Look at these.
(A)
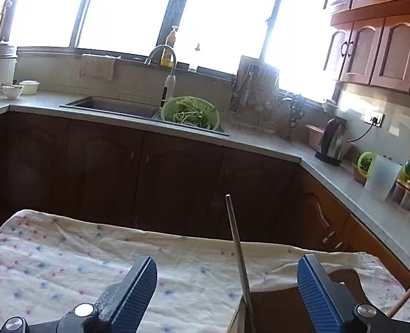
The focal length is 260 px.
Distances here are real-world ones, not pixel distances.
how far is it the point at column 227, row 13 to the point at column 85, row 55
0.977 metres
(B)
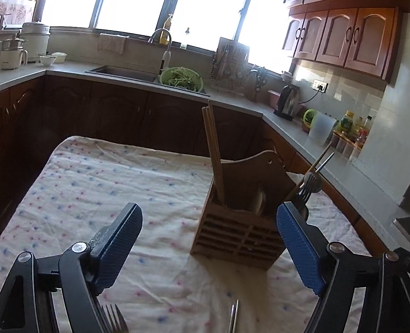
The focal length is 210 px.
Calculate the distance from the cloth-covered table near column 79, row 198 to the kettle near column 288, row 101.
1.370 metres
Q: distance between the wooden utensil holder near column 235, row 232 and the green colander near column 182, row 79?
1.304 metres
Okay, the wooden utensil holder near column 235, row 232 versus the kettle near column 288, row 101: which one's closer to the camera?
The wooden utensil holder
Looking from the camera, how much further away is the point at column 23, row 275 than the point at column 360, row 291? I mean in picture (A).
0.115 metres
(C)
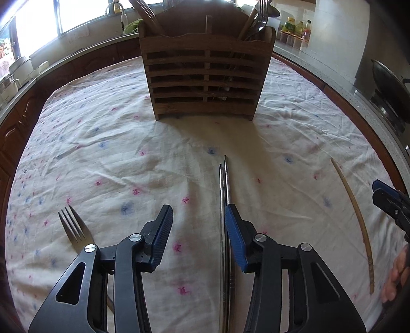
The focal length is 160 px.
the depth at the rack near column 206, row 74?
0.159 metres
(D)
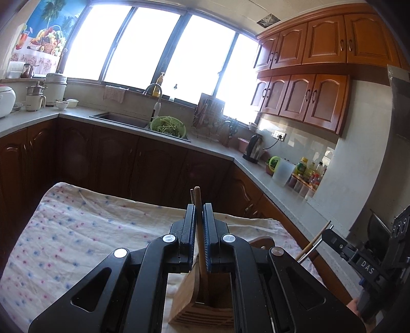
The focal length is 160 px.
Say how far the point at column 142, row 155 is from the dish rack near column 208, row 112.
0.722 metres
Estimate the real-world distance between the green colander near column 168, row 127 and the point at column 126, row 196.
0.664 metres
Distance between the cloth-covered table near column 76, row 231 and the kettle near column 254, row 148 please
1.293 metres
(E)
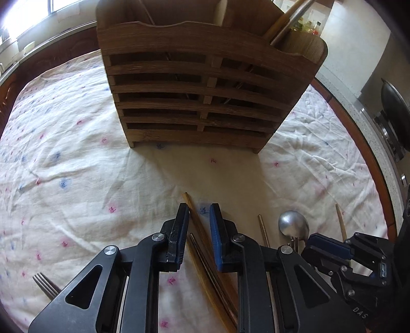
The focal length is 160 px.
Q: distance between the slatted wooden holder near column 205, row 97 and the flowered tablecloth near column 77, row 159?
0.140 metres
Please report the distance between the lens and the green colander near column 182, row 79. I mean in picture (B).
1.383 metres
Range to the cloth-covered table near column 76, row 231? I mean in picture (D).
0.246 metres
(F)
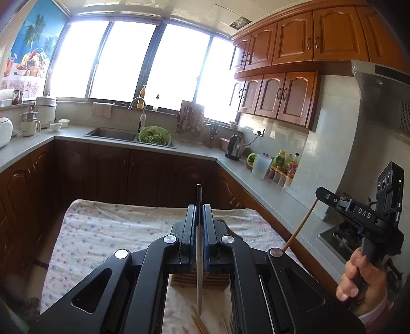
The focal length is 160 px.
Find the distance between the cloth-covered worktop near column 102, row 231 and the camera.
0.391 metres
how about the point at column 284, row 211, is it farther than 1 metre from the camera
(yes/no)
No
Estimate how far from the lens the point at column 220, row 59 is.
1.714 metres
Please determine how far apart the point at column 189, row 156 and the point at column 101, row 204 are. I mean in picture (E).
0.094 metres
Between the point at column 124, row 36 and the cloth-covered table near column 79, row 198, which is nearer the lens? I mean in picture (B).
The cloth-covered table near column 79, row 198
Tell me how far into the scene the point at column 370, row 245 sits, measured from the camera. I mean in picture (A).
0.629 metres
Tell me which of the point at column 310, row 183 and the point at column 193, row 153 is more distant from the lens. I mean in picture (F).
The point at column 193, row 153
